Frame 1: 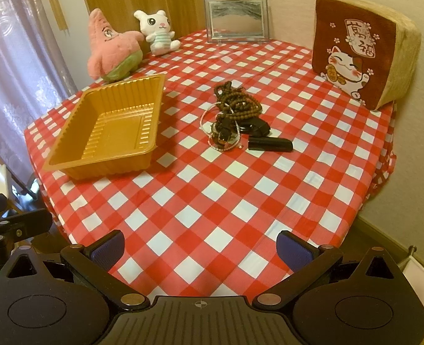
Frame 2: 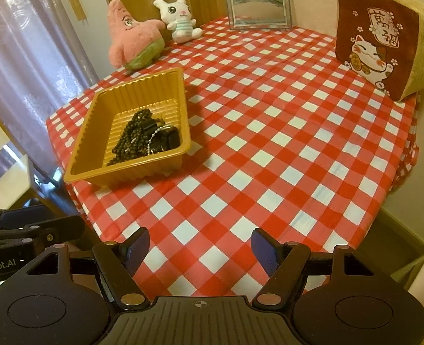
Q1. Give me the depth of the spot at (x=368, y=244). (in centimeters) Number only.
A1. 91.5

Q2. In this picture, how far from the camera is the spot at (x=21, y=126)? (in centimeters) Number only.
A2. 113.1

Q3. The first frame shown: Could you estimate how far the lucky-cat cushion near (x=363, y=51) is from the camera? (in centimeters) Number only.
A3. 38.1

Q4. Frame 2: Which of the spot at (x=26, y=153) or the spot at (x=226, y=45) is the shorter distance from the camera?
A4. spot at (x=226, y=45)

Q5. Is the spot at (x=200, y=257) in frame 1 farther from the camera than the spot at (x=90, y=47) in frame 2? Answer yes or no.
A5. no

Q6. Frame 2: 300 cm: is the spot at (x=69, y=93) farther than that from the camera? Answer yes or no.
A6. no

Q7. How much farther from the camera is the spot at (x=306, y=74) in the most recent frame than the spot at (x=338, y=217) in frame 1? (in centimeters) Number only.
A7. 19.6

